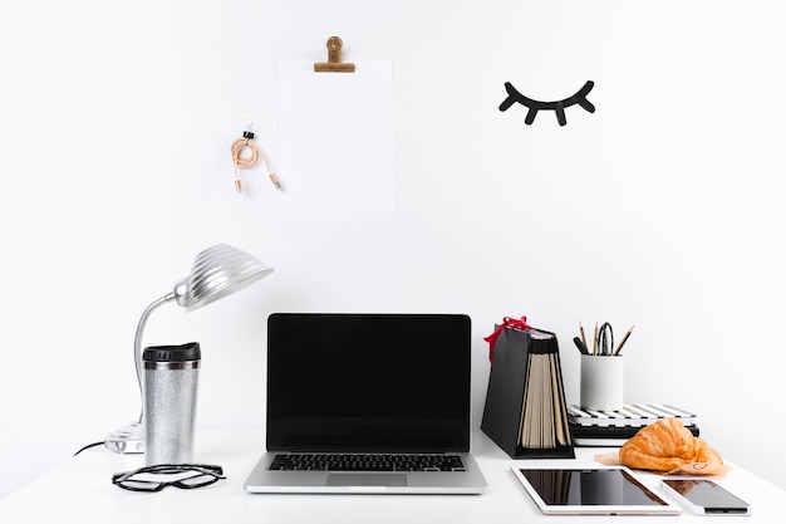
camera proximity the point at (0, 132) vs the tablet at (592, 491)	tablet at (592, 491)
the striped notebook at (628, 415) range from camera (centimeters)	175
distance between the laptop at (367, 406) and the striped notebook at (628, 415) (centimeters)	41
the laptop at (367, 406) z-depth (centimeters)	171
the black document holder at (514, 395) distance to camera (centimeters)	169
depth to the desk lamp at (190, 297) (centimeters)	168
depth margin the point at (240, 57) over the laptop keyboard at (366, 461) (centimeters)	25
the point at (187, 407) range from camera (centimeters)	162
